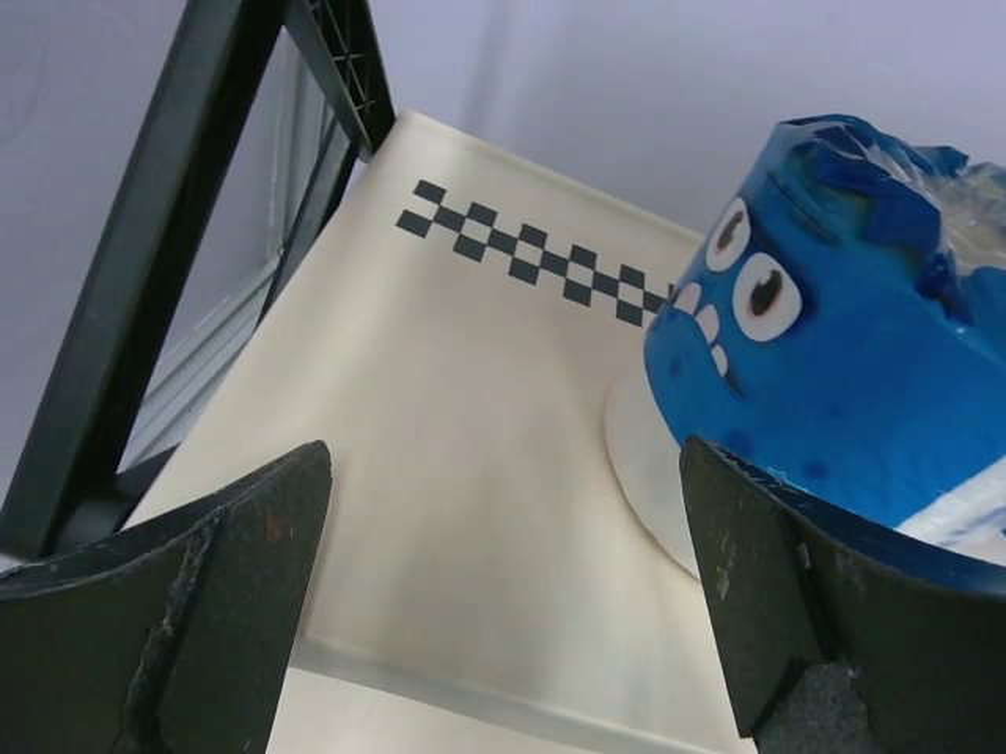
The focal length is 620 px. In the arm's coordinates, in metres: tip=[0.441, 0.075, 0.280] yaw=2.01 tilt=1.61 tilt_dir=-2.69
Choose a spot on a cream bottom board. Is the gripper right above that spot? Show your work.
Cream bottom board: at (491, 585)
Where the gripper would land: (466, 523)
Error right in the picture ≈ 0.008 m
Error up in the picture ≈ -0.017 m
Picture right, in the arm's axes = (cos(yaw), sin(yaw)) = (cos(2.01), sin(2.01)) = (-0.425, 0.905)
Picture up, in the arm's axes = (-sin(yaw), cos(yaw)) = (-0.905, -0.425)
Move = error right × picture right + error up × picture up = 0.008 × (-0.425, 0.905) + (-0.017) × (-0.905, -0.425) = (0.012, 0.014) m
Target = tip + move = (0.441, 0.075) + (0.012, 0.014) = (0.453, 0.089) m
Length of the move = √(0.012² + 0.014²) = 0.018 m
Lined up (within 0.02 m)? 0.018 < 0.02, so yes
